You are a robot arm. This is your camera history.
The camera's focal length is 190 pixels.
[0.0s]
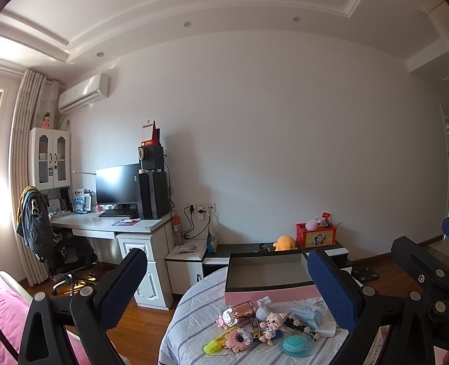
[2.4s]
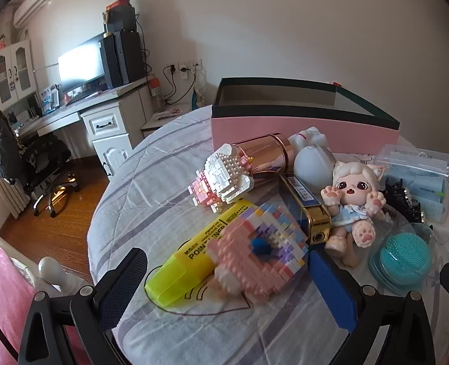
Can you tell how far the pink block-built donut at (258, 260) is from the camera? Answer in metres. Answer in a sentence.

The camera's distance to the pink block-built donut at (258, 260) comes out to 0.10 m.

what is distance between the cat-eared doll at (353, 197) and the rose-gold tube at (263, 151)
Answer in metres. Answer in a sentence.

The 3D distance between the cat-eared doll at (353, 197) and the rose-gold tube at (263, 151) comes to 0.09 m.

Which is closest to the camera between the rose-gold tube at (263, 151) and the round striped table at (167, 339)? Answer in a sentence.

Depth-wise, of the rose-gold tube at (263, 151) and the round striped table at (167, 339), the nearer is the round striped table.

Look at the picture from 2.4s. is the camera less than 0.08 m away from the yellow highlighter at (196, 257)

nope

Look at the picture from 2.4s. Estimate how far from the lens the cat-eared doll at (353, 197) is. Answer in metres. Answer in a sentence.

The cat-eared doll at (353, 197) appears at a camera distance of 0.11 m.

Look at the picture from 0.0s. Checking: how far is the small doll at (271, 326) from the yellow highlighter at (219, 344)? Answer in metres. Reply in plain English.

Straight-line distance, the small doll at (271, 326) to the yellow highlighter at (219, 344): 0.12 m.

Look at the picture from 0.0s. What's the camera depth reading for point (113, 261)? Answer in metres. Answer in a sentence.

In camera coordinates, point (113, 261) has a depth of 1.89 m.

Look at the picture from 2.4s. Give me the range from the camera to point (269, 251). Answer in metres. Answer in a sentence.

Point (269, 251) sits 0.10 m from the camera.

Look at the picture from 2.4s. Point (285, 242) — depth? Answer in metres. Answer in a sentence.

The camera's distance to point (285, 242) comes out to 0.10 m.

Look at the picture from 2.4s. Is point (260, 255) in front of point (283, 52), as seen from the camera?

yep

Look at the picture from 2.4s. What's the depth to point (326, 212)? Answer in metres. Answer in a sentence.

Along the camera's viewing axis, point (326, 212) is 0.11 m out.

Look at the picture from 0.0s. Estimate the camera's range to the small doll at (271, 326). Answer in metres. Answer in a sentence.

The picture puts the small doll at (271, 326) at a depth of 0.32 m.

